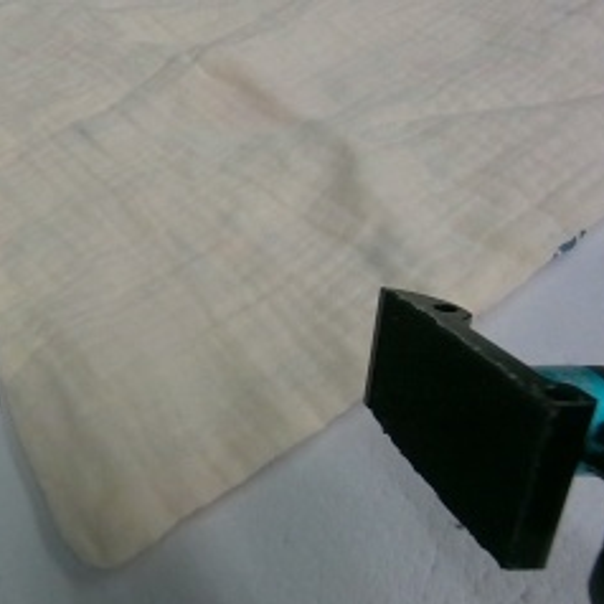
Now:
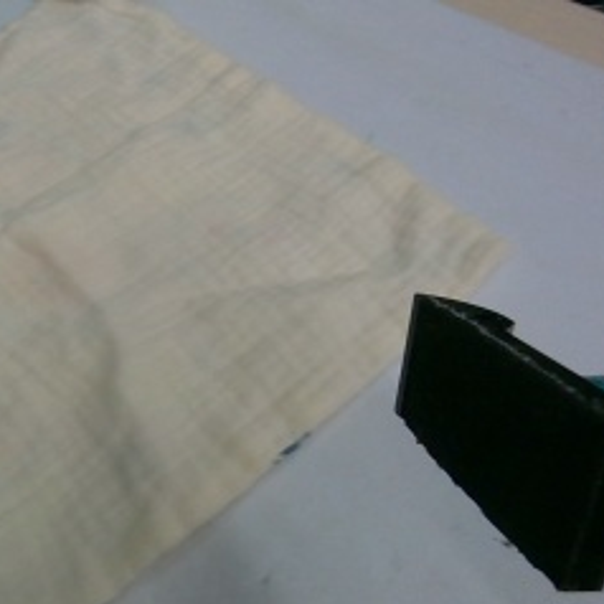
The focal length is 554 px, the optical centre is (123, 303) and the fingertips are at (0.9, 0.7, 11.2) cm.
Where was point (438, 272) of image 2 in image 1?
out of view
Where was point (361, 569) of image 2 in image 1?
out of view
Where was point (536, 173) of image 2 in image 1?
out of view
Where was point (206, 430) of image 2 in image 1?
[461, 231]
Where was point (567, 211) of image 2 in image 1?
out of view
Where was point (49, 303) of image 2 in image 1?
[253, 126]
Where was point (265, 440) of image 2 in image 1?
[536, 235]
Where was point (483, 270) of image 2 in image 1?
out of view
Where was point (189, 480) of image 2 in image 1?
[461, 268]
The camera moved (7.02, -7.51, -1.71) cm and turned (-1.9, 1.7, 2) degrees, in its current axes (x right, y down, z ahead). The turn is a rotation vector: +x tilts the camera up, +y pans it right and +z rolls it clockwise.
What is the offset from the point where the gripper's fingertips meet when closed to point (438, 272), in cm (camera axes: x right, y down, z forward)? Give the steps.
Same point in image 1: out of view, so can't triangulate
Depth ≈ 21.1 cm
Right of the camera = (x - centre x) * depth / focal length = (438 - 123) * 21.1 / 554 = 12.0 cm
Down from the camera = (y - centre y) * depth / focal length = (272 - 303) * 21.1 / 554 = -1.2 cm
From the fingertips = (right, down, depth) - fingertips = (12.0, -1.2, 21.1) - (0.9, 0.7, 11.2) = (11.1, -1.9, 9.9) cm
Between the fingers? no
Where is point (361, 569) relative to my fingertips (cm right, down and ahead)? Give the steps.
Same point in image 1: out of view, so can't triangulate
Depth ≈ 16.0 cm
Right of the camera ≈ 7.0 cm
Down from the camera ≈ 7.8 cm
From the fingertips = (right, down, depth) - fingertips = (7.0, 7.8, 16.0) - (0.9, 0.7, 11.2) = (6.1, 7.1, 4.8) cm
Between the fingers? no
